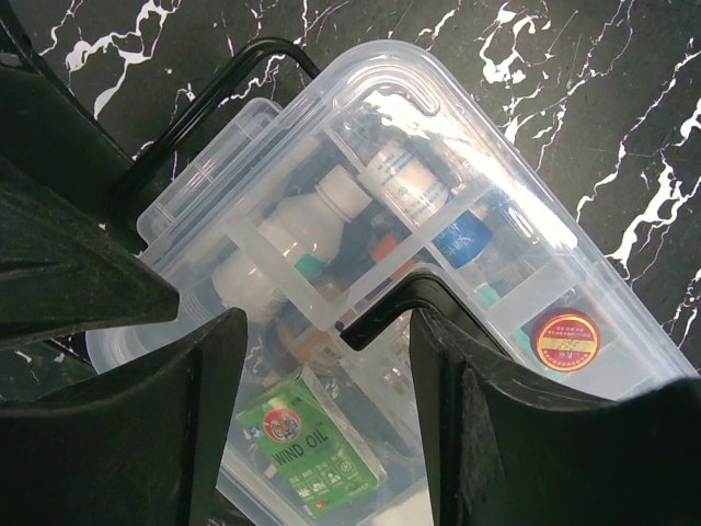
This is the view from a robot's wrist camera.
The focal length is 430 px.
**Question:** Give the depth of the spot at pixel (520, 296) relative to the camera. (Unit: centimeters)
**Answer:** 14.7

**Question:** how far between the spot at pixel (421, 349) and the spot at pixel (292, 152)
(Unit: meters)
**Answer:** 0.075

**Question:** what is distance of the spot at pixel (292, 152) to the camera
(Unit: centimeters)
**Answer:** 14.2

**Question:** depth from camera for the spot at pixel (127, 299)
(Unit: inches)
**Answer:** 5.2

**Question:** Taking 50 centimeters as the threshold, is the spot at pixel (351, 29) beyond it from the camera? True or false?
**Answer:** False.

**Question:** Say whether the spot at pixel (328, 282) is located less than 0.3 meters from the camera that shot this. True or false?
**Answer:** True.

